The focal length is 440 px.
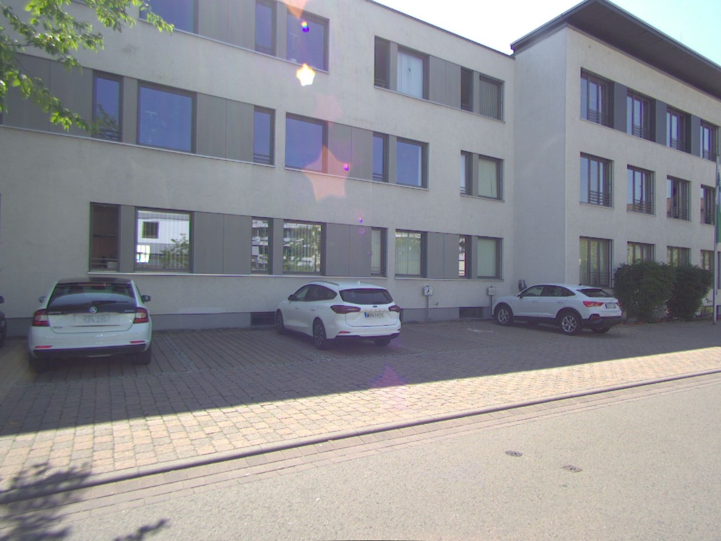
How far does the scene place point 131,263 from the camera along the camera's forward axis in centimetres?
1213

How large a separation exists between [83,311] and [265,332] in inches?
198

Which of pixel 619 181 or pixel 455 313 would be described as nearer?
pixel 455 313

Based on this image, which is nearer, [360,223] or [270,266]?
[270,266]

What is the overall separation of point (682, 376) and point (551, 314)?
6.73 metres

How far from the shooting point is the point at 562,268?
16.9m

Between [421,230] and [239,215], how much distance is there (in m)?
6.96

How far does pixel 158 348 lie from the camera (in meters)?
8.74

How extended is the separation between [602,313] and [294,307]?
30.5ft

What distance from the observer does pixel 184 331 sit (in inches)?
446

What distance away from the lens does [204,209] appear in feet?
42.3

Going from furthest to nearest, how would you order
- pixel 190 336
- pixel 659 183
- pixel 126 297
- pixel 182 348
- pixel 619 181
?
pixel 659 183, pixel 619 181, pixel 190 336, pixel 182 348, pixel 126 297

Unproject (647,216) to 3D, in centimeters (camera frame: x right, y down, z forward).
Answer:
(1320, -239, 1997)

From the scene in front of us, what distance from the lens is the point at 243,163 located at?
1341 cm

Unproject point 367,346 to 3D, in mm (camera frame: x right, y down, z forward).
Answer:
(153, 1611, 9787)

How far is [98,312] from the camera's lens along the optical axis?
7043 mm

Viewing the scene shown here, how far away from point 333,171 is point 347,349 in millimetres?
7392

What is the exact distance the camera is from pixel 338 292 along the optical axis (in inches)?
375

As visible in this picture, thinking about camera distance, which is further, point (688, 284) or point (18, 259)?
point (688, 284)

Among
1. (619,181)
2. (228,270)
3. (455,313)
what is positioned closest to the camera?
(228,270)

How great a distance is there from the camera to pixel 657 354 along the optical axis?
31.3 feet

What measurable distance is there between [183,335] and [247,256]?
11.3ft

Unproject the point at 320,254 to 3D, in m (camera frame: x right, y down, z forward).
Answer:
(-1.34, -0.51, 14.90)
